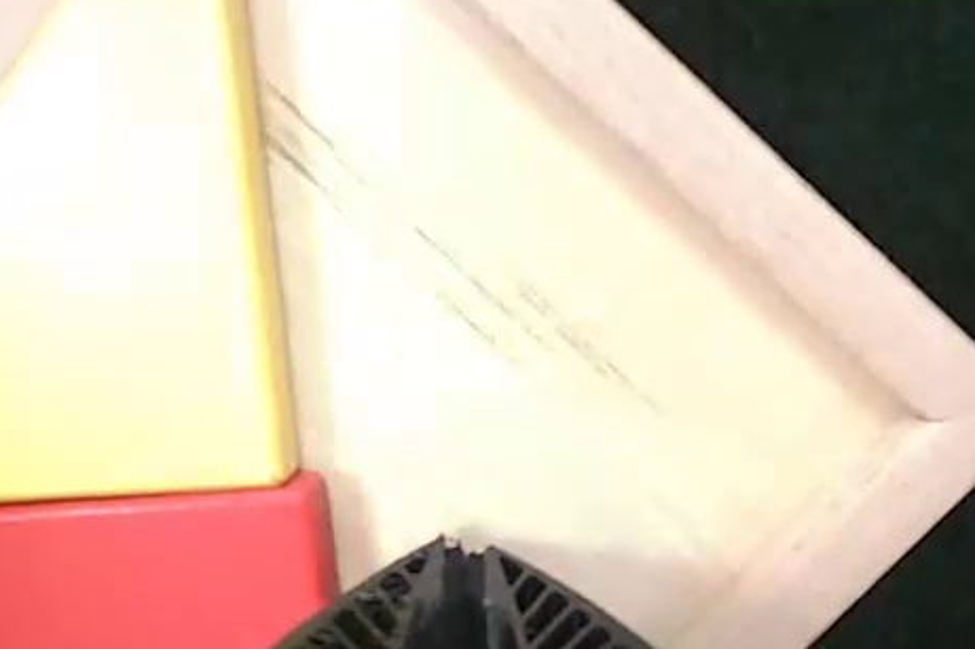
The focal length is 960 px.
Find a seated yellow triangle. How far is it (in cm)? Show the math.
Pixel: (75, 337)
Opposite edges: (50, 11), (79, 495)
Size in the image = √((79 - 50)² + (495 - 11)²) = 485 px
Real size ≈ 5.4 cm
Distance = focal length · real size / size in the image = 960 · 5.4 / 485 = 10.7 cm
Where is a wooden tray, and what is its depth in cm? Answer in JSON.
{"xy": [595, 345], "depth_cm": 11.6}
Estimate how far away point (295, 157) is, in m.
0.110
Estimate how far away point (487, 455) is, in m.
0.120
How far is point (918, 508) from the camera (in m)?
0.117
